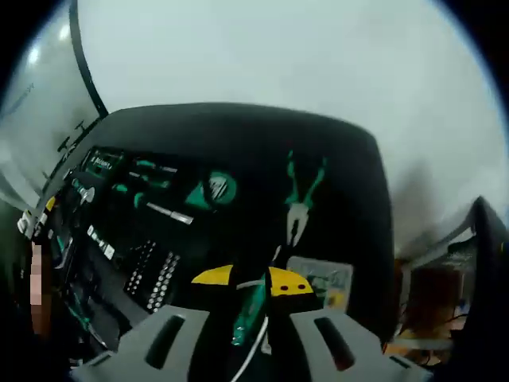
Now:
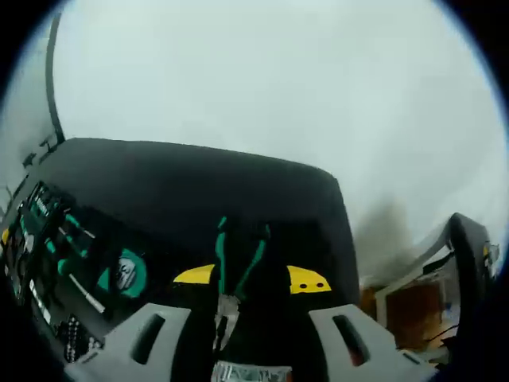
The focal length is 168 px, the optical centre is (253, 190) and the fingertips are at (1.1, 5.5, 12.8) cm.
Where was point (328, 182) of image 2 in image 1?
[368, 141]
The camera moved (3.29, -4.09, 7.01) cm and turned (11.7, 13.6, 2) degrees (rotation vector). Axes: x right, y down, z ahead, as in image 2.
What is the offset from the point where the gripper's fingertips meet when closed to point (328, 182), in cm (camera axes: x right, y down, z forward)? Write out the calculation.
In image 1: (368, 141)
Lens distortion: too large to triangulate
Depth by eye ≈ 29.3 cm
Right of the camera ≈ 14.2 cm
Down from the camera ≈ -1.4 cm
Offset = (right, down, depth) - fingertips = (14.2, -1.4, 29.3) - (1.1, 5.5, 12.8) = (13.1, -6.9, 16.5) cm
Would the fingertips close on that exact spot? no
